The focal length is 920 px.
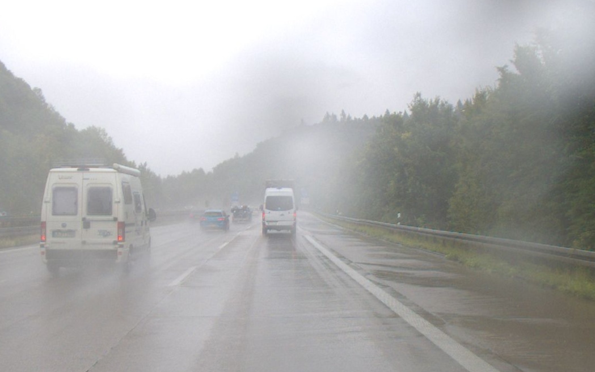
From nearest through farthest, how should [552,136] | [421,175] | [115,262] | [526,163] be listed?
[115,262], [552,136], [526,163], [421,175]

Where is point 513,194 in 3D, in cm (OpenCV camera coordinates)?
(909, 36, 3876)

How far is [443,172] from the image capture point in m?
68.0

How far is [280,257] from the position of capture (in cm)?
5188

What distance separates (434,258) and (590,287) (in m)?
14.8

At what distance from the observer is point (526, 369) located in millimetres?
9286

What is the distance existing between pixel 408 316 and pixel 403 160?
2252 inches

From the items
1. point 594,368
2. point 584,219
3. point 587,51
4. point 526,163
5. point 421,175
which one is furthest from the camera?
point 421,175

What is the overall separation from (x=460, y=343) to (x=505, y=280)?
39.2ft

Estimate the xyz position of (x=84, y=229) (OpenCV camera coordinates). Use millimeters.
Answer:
(-4622, 908, 19827)

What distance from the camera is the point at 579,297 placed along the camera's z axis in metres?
17.1

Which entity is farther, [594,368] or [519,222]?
[519,222]

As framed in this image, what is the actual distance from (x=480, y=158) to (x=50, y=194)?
28.1 m

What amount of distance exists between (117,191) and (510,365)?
12.2m

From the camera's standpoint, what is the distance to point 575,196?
98.6 ft

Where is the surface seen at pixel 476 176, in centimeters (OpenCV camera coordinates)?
(845, -42, 4347)

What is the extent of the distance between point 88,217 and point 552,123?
18.8m

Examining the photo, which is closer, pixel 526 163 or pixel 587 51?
pixel 587 51

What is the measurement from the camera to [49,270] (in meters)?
19.8

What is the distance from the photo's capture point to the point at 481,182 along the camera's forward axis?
43342mm

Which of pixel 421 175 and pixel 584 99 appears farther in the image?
pixel 421 175

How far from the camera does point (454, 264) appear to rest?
2840 centimetres

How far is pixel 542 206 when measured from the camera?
32896 mm
